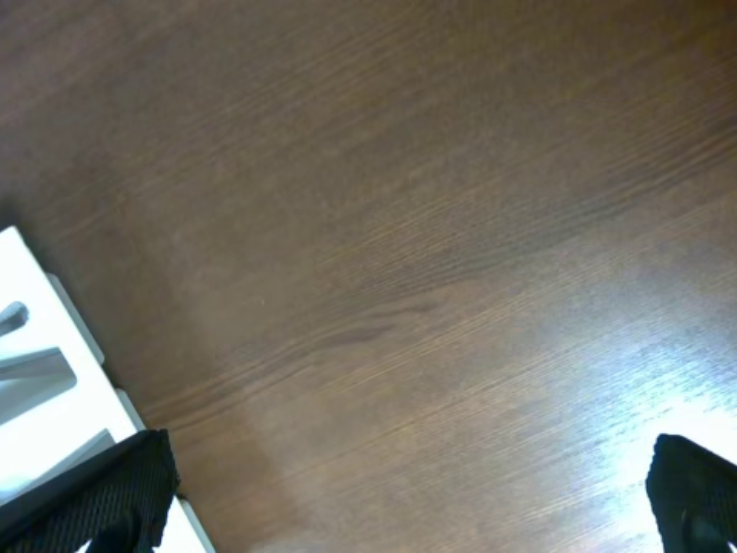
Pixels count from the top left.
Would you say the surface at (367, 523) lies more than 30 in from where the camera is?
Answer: nope
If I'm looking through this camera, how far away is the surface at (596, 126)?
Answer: 13.8 in
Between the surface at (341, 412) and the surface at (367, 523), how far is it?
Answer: 3.7 in
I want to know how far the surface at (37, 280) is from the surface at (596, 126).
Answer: 15.9 in
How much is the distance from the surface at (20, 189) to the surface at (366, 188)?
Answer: 10.5 in
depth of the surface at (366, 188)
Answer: 14.7 in
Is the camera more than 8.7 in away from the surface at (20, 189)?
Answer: yep
